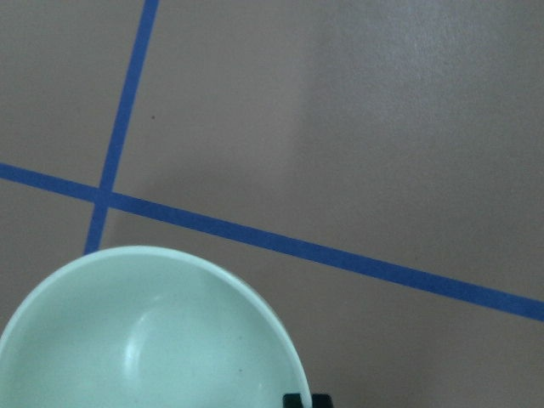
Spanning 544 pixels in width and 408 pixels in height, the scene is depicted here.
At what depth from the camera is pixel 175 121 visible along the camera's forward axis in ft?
0.906

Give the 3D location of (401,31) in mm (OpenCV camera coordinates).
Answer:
(83, -109, 250)

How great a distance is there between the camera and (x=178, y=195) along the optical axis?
0.890 feet

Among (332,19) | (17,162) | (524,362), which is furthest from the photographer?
(17,162)

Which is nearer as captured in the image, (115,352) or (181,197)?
(115,352)

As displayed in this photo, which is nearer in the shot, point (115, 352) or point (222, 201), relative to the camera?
point (115, 352)

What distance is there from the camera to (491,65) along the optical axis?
23.8 cm

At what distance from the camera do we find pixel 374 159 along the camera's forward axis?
248 mm

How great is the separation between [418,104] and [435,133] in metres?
0.021

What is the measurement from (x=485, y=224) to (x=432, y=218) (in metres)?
0.030

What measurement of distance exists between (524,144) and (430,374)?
0.147 metres

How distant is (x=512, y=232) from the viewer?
229mm

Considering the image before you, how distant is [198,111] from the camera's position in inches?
10.78

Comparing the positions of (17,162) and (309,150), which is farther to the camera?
(17,162)

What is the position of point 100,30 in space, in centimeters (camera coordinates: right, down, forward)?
(-12.7, -12.8, 29.1)

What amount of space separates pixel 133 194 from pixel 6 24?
17.6cm

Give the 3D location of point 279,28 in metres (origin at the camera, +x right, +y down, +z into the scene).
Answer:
(0.005, -0.119, 0.267)

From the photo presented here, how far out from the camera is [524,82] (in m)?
0.233

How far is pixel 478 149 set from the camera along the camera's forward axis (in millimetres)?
236

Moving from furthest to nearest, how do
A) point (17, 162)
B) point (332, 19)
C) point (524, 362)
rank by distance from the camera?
1. point (17, 162)
2. point (332, 19)
3. point (524, 362)

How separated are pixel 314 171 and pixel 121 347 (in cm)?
15.1

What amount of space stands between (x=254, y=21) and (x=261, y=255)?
0.527 feet

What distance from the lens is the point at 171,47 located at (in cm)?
28.1
